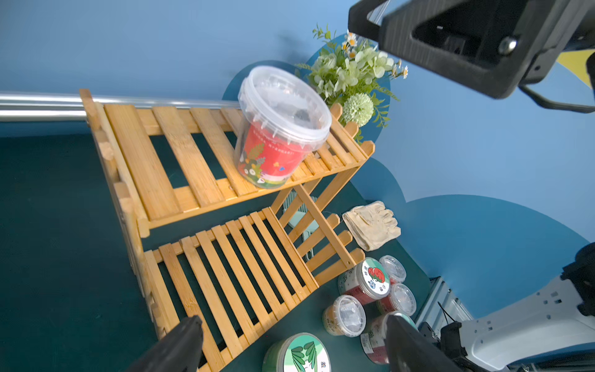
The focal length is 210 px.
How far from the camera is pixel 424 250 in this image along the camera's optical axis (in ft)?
2.318

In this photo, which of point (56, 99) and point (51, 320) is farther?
point (56, 99)

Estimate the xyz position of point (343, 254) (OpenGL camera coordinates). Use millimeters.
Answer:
(90, -88, -373)

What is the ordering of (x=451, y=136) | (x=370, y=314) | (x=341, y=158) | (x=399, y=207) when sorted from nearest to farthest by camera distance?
(x=341, y=158) < (x=370, y=314) < (x=451, y=136) < (x=399, y=207)

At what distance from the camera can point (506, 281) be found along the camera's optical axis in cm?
58.0

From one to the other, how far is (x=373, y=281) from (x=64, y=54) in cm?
65.8

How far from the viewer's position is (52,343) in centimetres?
25.9

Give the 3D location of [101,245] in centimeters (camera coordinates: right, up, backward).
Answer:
(-30.7, -6.3, -33.3)

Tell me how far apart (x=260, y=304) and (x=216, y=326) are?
3.01 inches

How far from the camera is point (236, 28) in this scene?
0.449 m

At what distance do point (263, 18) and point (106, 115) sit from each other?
1.499ft

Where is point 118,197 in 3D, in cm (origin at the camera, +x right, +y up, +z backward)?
(-9.3, 0.2, -11.1)

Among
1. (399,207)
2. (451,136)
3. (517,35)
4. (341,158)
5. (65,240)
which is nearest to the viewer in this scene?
(517,35)

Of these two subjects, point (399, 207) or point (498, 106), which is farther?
point (399, 207)

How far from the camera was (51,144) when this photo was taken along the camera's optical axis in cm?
37.4

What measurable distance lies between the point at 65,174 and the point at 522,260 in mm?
1032

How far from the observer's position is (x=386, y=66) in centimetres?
43.0

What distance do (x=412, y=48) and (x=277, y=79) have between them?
0.302 feet

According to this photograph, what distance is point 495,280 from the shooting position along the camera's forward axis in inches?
23.53

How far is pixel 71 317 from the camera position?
27.8 cm

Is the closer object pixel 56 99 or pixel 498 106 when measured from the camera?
pixel 56 99

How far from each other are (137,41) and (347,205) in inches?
23.97

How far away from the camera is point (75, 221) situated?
333 millimetres
